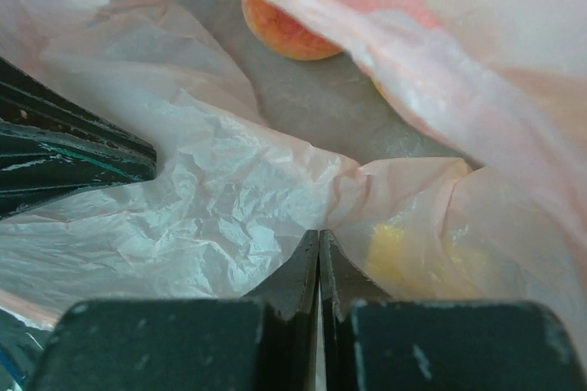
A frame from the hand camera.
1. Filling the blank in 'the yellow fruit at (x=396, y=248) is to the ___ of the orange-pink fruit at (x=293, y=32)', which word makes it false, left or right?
left
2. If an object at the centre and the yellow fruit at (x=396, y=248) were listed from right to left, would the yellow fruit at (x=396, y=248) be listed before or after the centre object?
before
